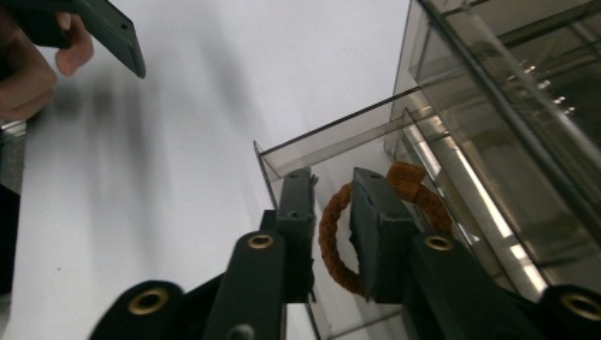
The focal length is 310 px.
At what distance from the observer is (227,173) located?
7.90 inches

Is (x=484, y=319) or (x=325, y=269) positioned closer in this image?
(x=484, y=319)

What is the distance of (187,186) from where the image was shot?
0.661 ft

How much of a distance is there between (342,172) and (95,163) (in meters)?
0.177

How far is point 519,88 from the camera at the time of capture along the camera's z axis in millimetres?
76

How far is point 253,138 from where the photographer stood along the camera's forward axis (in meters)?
0.208

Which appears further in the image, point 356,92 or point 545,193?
point 356,92

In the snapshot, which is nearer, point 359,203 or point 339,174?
point 359,203

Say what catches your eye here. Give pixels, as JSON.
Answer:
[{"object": "orange braided bracelet", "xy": [329, 240]}]

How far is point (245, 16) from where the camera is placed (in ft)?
0.852

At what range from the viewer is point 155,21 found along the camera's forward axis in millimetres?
276

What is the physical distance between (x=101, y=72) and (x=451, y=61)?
27.6cm

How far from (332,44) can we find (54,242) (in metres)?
0.235

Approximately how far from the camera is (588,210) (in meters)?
0.065

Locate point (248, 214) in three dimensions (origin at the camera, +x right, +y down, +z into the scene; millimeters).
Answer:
(-31, 27, 187)

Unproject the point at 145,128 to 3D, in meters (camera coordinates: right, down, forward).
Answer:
(-0.114, -0.031, 0.227)

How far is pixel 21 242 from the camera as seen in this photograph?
20.4 cm

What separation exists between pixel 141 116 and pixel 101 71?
7.0cm
